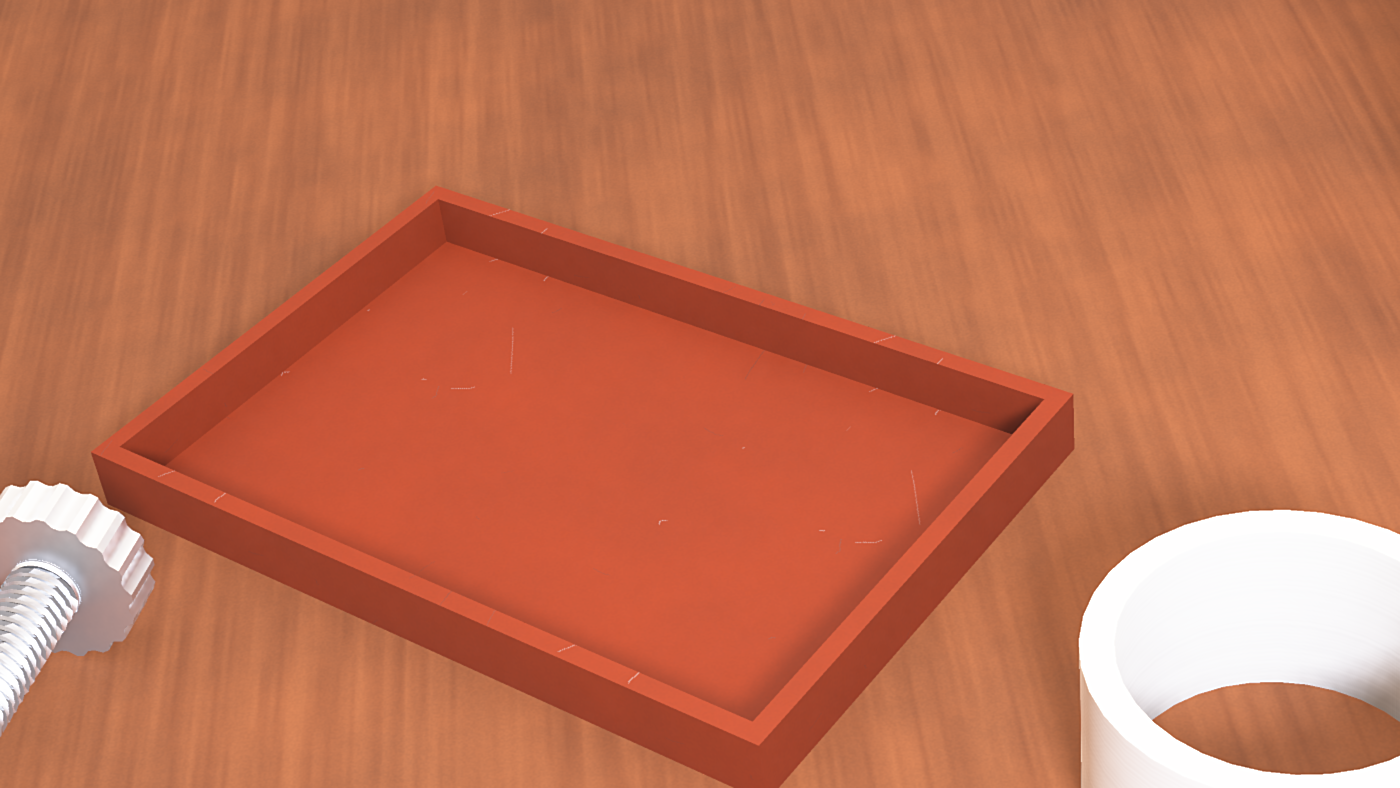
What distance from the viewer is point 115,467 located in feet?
2.267

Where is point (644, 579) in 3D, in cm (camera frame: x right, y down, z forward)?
(-1.4, 4.8, 65.3)

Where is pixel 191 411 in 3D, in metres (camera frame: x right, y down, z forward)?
(-0.145, 0.005, 0.715)

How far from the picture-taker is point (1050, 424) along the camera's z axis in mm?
663

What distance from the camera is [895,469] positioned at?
67.8cm

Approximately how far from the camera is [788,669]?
62.1 cm

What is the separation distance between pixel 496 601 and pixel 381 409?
0.095 metres

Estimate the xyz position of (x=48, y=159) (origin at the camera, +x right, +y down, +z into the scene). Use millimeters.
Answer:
(-223, -80, 860)

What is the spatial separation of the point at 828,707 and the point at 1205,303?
0.197 meters

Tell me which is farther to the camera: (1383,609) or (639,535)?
(639,535)

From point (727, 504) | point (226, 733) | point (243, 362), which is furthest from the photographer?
point (243, 362)

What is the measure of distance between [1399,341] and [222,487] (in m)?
0.332

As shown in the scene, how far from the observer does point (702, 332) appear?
73.6cm

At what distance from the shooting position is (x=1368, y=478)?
0.659m

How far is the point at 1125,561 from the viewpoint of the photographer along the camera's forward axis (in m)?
0.573

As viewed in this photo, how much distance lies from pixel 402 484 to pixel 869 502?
0.428 ft

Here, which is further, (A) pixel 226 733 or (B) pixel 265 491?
(B) pixel 265 491

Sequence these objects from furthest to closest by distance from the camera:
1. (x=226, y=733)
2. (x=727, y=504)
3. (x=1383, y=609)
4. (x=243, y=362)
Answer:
(x=243, y=362) → (x=727, y=504) → (x=226, y=733) → (x=1383, y=609)

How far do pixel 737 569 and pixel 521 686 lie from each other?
0.066 m

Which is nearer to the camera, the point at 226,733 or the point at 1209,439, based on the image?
the point at 226,733

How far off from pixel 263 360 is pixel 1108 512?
0.250m

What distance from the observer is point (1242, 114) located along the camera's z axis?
804 mm

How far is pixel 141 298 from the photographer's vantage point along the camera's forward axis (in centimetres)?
78.6
